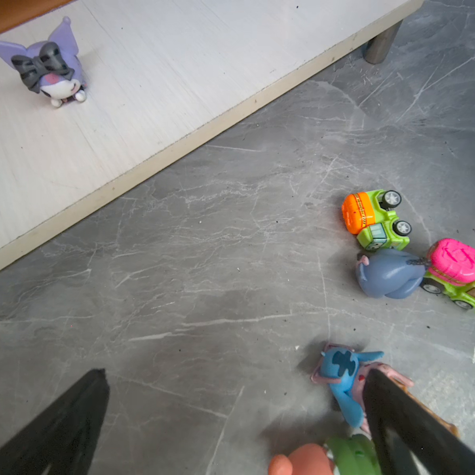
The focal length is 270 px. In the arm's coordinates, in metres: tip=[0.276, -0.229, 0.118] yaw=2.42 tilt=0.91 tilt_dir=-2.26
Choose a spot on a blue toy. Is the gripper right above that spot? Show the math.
Blue toy: pixel (390, 272)
Where the gripper would land: (238, 377)
Gap right in the picture ≈ 0.105 m
Gap up in the picture ≈ 0.058 m
Picture right, in the arm's axes = (cos(yaw), sin(yaw)) = (cos(2.42), sin(2.42)) = (-0.751, 0.661)
Picture up, in the arm's axes = (-sin(yaw), cos(yaw)) = (-0.661, -0.751)
Move = gap right × picture right + gap up × picture up = 0.105 × (-0.751, 0.661) + 0.058 × (-0.661, -0.751) = (-0.117, 0.026) m
Goal = tip + move = (0.276, -0.229) + (-0.117, 0.026) = (0.159, -0.203) m
Distance to move = √((-0.117)² + 0.026²) = 0.120 m
Lined up (within 0.02 m)? 0.120 ≥ 0.02, so no
